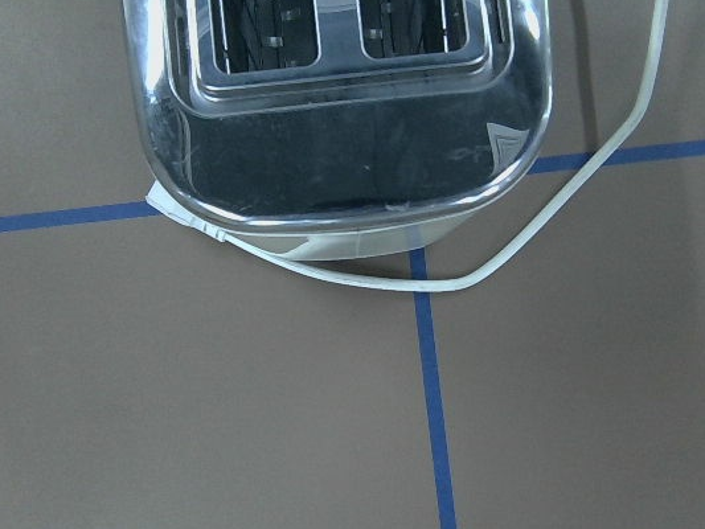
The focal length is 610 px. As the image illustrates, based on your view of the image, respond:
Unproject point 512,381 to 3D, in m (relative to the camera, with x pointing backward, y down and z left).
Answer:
(-0.395, 0.075, -0.103)

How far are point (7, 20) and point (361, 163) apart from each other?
33.5 cm

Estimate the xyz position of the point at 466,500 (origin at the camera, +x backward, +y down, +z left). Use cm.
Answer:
(-39.0, 15.1, -7.2)

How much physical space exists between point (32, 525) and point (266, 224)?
12.16 inches

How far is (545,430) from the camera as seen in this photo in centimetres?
39.2

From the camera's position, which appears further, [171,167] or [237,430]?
[237,430]

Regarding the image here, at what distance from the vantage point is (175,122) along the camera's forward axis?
22.0cm

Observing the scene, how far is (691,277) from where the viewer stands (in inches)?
15.61

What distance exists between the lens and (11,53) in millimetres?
414

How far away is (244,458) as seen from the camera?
1.294 ft

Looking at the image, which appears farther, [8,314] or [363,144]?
[8,314]

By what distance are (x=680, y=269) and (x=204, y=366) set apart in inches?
12.38

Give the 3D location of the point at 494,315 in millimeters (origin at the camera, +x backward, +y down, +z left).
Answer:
(-397, 33, -91)

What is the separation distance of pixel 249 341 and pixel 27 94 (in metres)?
0.224

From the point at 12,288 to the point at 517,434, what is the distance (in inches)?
13.51

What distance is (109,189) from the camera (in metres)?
0.407

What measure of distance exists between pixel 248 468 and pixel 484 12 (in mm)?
303

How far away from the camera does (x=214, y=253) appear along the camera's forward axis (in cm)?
40.3

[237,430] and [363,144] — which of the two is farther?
[237,430]

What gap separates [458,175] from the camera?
0.714ft

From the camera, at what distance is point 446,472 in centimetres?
39.1
